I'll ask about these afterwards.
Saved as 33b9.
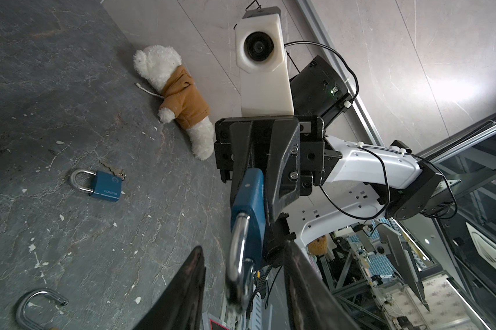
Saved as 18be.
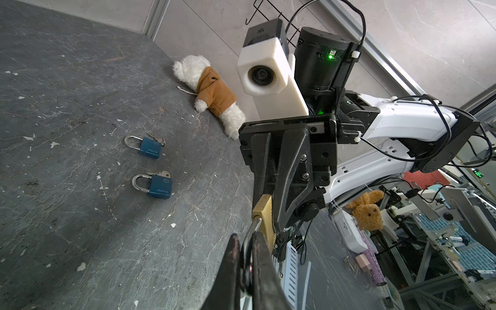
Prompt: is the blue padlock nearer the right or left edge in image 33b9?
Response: left

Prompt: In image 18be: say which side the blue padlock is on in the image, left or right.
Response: left

